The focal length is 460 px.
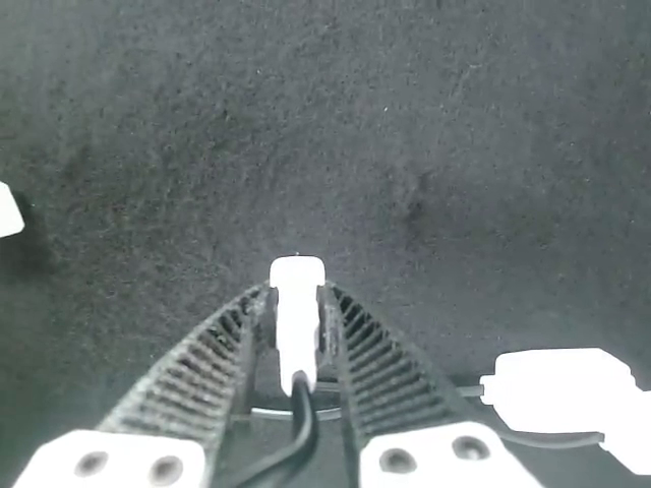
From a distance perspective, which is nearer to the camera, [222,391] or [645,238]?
[222,391]

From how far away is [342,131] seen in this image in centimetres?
18.2

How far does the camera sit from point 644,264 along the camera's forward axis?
193 mm

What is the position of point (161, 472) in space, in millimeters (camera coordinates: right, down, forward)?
(-25, 37, 72)

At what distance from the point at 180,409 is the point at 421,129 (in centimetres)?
14.0

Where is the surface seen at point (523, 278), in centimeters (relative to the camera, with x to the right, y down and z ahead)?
(8.5, 1.7, 19.3)

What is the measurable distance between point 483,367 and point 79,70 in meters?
0.20

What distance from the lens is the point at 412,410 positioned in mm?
85

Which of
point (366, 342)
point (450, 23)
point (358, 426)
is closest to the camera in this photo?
point (358, 426)

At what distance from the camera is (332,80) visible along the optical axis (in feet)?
0.59

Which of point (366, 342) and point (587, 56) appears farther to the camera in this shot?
point (587, 56)

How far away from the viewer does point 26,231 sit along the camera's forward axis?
18.5 centimetres

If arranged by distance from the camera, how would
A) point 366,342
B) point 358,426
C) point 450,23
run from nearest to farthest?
point 358,426 → point 366,342 → point 450,23

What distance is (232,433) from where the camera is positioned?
0.275 feet

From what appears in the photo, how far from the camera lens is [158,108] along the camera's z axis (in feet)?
0.59

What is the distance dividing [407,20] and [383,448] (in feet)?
0.51

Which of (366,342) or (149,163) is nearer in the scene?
(366,342)

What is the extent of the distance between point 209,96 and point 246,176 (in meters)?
0.03

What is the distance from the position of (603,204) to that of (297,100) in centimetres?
13.1

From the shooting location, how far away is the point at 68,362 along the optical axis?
19.4 cm

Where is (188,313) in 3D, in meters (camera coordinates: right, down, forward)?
(-0.054, 0.032, 0.192)

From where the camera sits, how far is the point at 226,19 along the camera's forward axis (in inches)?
6.90

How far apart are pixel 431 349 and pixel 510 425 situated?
47mm
